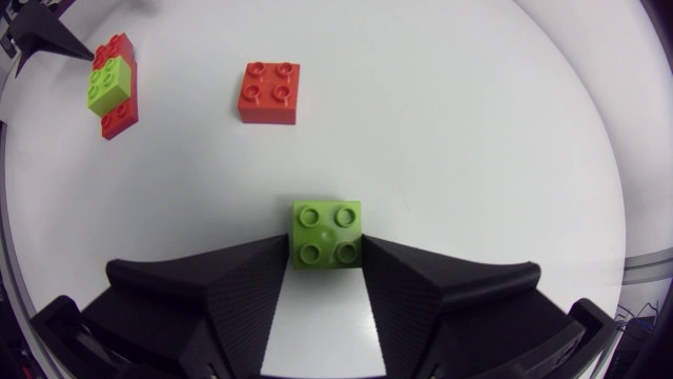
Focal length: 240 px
<question>For a two-finger grasp, how wide is the green brick at (327, 234)?</question>
<answer>That'd be about 30 mm.</answer>
<question>From where this photo was taken, how far away is the single red brick at (269, 90)?</question>
<answer>About 118 mm from the camera.</answer>
